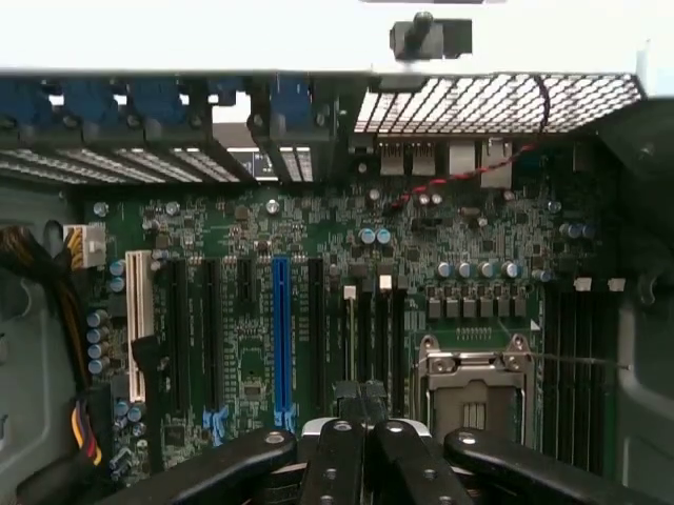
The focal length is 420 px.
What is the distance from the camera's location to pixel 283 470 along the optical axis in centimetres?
9.1

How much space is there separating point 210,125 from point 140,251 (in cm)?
12.2

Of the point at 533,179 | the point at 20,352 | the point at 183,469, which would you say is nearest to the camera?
the point at 183,469

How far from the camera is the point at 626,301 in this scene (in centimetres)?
25.2

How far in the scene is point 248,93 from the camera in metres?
0.132

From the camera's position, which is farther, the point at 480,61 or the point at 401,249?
the point at 401,249

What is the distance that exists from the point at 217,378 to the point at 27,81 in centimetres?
17.1

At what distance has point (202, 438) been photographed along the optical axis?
0.249 metres

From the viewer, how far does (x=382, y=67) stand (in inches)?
3.83

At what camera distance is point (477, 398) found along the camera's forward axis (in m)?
0.251

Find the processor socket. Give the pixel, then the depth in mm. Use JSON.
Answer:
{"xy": [474, 384], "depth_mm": 250}

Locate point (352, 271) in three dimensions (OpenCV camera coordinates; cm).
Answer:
(1.0, 0.8, 24.3)

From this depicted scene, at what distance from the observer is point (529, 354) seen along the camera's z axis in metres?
0.249

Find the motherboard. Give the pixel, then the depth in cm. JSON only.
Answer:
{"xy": [317, 254], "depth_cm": 24.7}

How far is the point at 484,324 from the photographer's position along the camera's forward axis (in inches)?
9.95

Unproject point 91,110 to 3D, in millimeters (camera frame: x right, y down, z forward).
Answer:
(-75, -45, 126)

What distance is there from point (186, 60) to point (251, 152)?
2.71 inches

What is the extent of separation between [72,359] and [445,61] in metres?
0.250

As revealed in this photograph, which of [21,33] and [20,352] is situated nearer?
[21,33]
